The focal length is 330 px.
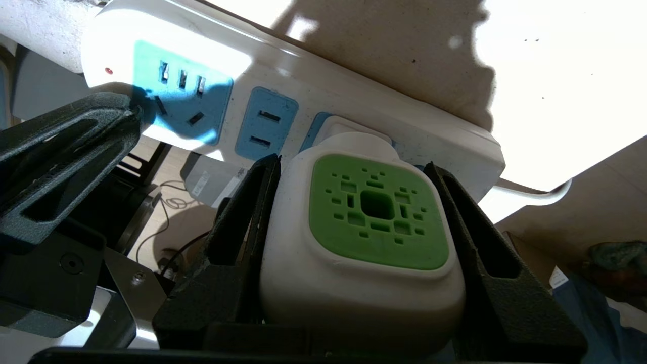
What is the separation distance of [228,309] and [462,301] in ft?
0.170

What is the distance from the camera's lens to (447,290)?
0.072 meters

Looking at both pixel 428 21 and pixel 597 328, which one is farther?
pixel 597 328

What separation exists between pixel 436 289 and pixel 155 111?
0.120 metres

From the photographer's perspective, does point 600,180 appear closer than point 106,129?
No

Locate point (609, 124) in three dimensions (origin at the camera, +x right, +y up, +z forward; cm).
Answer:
(13.6, 2.7, 15.1)

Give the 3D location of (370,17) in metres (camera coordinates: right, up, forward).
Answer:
(0.019, 0.066, 0.129)

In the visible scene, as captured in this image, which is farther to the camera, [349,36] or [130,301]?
[130,301]

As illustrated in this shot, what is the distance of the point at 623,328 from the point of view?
2.875ft

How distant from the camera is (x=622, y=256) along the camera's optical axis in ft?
4.190

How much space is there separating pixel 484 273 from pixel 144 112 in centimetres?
13.1

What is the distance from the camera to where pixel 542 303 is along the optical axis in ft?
0.226

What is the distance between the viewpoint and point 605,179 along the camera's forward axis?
1.113 m

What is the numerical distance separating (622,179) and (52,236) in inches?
59.38

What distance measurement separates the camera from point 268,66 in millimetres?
117

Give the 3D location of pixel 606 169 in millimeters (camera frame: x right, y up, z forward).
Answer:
(970, 42, 1086)

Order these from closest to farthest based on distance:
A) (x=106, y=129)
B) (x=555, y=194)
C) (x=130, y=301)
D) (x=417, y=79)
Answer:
(x=106, y=129) < (x=417, y=79) < (x=555, y=194) < (x=130, y=301)

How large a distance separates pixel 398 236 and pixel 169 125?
105 millimetres

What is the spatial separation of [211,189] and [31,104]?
0.472 meters

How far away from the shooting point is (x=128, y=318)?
0.293 metres

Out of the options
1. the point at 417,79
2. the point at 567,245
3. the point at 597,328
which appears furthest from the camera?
the point at 567,245

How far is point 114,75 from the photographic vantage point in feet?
0.395

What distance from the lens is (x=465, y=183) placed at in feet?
0.457
